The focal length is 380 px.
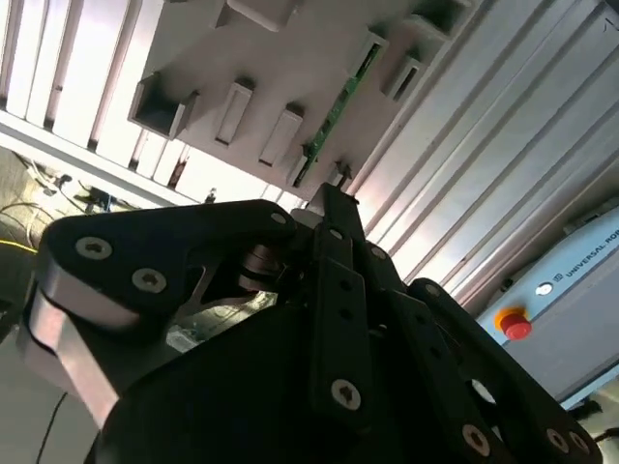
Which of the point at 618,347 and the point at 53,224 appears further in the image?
the point at 618,347

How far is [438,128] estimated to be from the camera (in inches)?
13.83

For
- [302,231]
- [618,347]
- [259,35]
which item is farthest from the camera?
[618,347]

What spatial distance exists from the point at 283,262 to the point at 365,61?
235mm

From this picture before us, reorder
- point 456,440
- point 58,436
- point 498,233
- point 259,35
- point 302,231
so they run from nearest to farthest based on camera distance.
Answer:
point 456,440
point 302,231
point 259,35
point 498,233
point 58,436

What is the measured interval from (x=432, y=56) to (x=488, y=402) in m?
0.292

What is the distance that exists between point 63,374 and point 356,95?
11.90 inches

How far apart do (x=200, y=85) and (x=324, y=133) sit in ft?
0.368

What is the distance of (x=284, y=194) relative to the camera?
1.274 ft

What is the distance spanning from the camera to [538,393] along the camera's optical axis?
96 millimetres

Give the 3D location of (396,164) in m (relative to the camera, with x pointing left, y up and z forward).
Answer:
(-0.085, 0.062, 0.371)

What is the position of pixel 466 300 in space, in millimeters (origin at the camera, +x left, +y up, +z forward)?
(-194, -87, 467)

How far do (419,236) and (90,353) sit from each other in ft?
1.254

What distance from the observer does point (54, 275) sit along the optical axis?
6.9cm

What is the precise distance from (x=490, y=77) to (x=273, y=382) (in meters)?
0.344

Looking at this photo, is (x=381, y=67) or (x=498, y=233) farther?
(x=498, y=233)

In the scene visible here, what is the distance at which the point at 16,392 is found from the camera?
132.2 centimetres

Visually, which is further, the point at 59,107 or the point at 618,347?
the point at 618,347

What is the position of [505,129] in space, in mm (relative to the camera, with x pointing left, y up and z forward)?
(-183, 93, 352)

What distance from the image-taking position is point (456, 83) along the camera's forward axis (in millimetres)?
331

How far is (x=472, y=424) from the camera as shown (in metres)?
0.071

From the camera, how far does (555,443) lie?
0.083 meters

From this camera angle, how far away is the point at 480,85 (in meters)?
0.332
